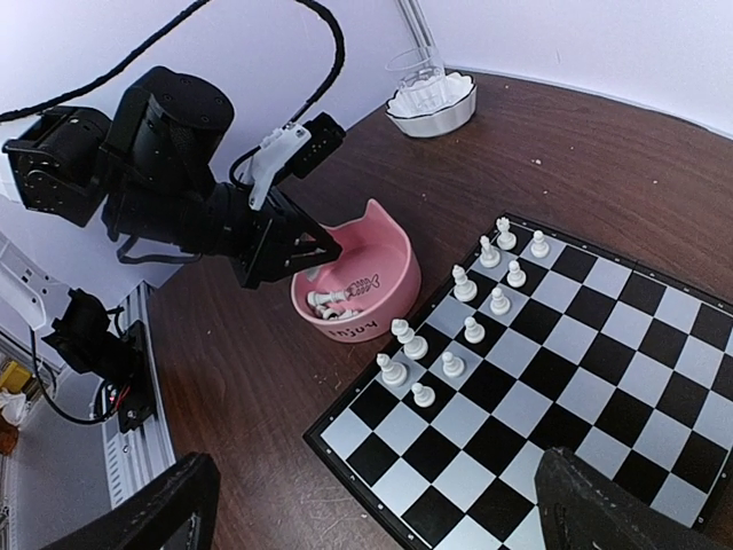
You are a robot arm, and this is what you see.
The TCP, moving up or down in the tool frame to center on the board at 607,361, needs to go 6.3 centimeters down.
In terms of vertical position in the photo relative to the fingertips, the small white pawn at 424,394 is further up.
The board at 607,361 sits 23.2 centimeters from the camera.
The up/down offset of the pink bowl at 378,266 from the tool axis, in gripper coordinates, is 6.6 centimeters down.
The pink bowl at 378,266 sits 39.5 centimeters from the camera.
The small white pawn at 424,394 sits 26.7 centimeters from the camera.
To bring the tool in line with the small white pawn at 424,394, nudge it right.
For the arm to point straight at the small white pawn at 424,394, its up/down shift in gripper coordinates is 10.1 centimeters down.
